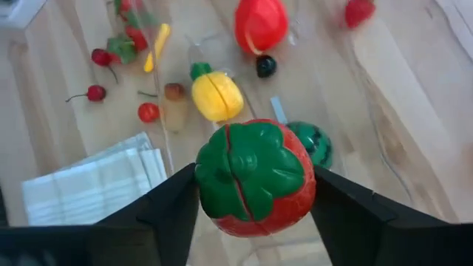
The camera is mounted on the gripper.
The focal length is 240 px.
Question: With one ping from a sonar on the camera, would it pick up the echo off the striped dark green ball before the one off the green leaf cap at [255, 177]?
Answer: No

Question: With the least rotation, the arm should get the striped dark green ball off the edge of the image. Should the camera yaw right or left?
Answer: Left

Question: Rotate this image 180 degrees: would the striped dark green ball then appear higher than the red fruit at [260, 24]?
Answer: Yes

Question: If a loop walks image rows from top to bottom, which of the yellow fruit at [216, 96] or the striped dark green ball does it hit last?
Answer: The striped dark green ball

Question: In the camera's image, would moving the yellow fruit at [216, 96] straight to the right head it toward the striped dark green ball?
Answer: Yes

Question: Suppose the picture is drawn on a screen starting at its top row. Which shows up first, the red fruit at [260, 24] or the green leaf cap at [255, 177]?
Answer: The red fruit

